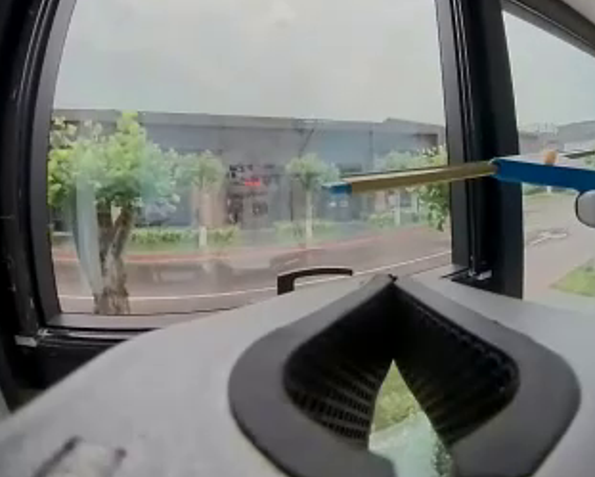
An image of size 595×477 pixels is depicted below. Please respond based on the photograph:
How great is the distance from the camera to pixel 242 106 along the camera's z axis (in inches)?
19.87

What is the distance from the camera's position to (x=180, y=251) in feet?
1.763

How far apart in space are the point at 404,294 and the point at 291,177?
47.6cm

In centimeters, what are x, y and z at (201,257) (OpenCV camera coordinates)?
(-16.9, 3.7, 54.7)

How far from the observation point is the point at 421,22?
506 mm

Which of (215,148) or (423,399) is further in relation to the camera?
(215,148)

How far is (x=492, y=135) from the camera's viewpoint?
47.1cm

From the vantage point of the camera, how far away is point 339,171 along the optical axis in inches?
22.35

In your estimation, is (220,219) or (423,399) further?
(220,219)

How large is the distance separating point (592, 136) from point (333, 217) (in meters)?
1.178

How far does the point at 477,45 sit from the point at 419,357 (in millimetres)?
653

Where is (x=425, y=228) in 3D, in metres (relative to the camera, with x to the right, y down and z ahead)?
(0.295, -0.011, 0.645)

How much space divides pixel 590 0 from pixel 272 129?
1.227m

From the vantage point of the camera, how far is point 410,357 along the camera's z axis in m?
0.102

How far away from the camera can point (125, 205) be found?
0.503 m

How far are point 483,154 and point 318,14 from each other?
0.462 meters

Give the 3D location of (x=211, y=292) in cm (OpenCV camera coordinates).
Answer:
(-15.3, 9.8, 55.6)

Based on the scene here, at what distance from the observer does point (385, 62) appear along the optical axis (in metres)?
0.523

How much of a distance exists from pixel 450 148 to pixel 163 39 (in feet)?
2.050

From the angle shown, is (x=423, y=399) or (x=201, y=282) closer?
(x=423, y=399)

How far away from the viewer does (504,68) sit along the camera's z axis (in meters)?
0.435
